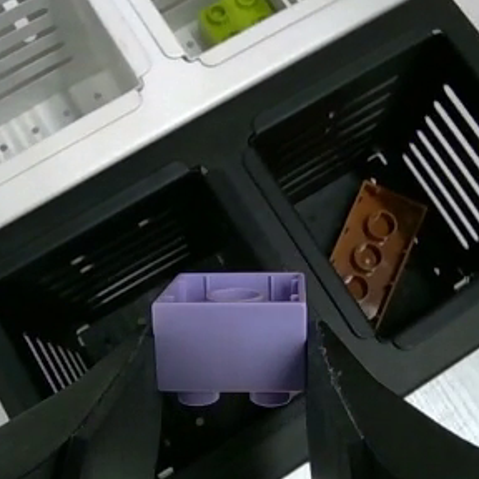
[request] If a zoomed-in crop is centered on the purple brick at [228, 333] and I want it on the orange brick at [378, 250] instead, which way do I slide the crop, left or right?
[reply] Right.
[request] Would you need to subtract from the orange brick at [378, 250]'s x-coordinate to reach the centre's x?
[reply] Yes.
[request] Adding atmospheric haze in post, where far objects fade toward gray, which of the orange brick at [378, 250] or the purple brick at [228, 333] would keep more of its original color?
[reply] The purple brick.
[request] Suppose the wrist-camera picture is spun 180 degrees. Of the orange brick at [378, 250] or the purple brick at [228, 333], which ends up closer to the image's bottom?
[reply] The orange brick.
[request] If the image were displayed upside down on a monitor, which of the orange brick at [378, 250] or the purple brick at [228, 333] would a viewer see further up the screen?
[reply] The purple brick.
